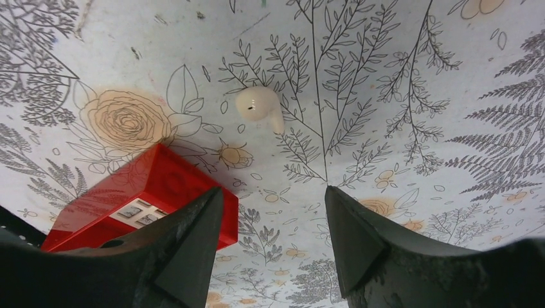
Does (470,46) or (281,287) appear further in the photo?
(281,287)

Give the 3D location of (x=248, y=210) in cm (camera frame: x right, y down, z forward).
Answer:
(-1.9, 3.9, 20.0)

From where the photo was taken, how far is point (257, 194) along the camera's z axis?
0.186 meters

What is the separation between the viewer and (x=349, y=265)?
0.324 feet

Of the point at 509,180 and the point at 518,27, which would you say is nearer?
the point at 518,27

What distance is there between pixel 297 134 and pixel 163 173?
0.071 m

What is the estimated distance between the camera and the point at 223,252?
0.244 m

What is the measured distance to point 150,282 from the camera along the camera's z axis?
63 millimetres

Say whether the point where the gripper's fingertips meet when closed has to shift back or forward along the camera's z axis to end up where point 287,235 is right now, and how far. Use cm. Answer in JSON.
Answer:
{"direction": "forward", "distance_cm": 8.1}

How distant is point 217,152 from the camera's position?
0.155m

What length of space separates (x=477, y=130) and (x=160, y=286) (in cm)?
17.8

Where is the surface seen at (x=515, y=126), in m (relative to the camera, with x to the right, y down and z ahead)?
(0.139, -0.018, 0.159)

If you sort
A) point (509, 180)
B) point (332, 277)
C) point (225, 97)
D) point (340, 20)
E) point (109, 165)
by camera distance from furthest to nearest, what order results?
point (332, 277) → point (509, 180) → point (109, 165) → point (225, 97) → point (340, 20)

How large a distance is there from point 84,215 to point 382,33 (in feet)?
0.566

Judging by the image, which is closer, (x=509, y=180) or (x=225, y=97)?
(x=225, y=97)

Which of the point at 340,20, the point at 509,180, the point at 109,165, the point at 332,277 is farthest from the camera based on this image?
the point at 332,277

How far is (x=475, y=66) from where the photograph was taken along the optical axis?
0.420 ft

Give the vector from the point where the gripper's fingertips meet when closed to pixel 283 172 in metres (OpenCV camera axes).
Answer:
(0.006, -0.009, 0.022)

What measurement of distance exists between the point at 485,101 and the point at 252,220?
0.532 ft

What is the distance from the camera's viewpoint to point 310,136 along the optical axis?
0.498 ft

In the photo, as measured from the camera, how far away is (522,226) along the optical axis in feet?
0.838

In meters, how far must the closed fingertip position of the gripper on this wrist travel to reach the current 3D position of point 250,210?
0.056

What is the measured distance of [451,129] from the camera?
15.7cm

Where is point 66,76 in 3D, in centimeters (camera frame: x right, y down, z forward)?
(-8.7, -3.4, 11.5)

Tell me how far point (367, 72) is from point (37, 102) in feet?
0.488

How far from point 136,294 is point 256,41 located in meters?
0.095

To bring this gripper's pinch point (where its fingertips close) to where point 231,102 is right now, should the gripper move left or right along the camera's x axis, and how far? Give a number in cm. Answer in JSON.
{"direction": "left", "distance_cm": 2.0}
